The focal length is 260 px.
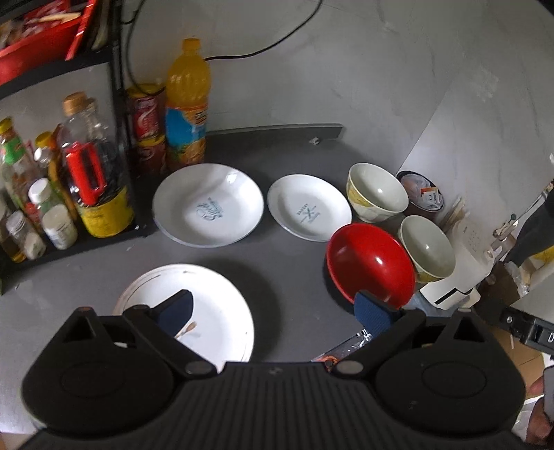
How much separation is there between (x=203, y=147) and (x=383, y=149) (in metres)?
0.734

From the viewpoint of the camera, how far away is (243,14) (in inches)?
13.47

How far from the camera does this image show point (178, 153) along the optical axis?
1.535 ft

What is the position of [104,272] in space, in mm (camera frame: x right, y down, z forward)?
(-287, 71, 369)

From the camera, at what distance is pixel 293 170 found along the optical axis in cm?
62.0

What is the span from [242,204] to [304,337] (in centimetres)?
26.3

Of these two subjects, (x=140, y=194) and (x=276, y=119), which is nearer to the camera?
(x=140, y=194)

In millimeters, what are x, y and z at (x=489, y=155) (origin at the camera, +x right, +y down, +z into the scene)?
(815, -284, 689)

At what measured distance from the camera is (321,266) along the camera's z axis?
0.470 metres

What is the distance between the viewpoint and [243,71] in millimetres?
469

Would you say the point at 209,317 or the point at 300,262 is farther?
the point at 300,262

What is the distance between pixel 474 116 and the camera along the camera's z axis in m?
0.691

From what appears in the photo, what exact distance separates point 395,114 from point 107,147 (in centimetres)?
86.3

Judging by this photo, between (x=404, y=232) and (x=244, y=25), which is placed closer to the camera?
(x=244, y=25)

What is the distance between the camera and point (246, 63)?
45.3cm

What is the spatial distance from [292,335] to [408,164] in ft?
3.325

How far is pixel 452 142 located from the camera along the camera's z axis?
823 mm
